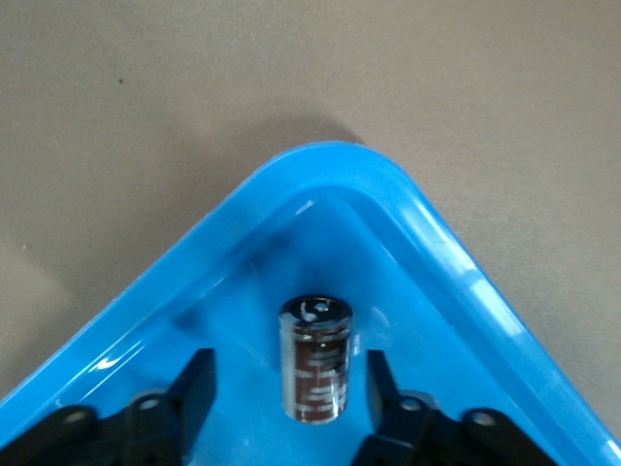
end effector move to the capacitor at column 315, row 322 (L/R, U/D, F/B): right by 11 millimeters, up by 31 millimeters and back by 16 millimeters
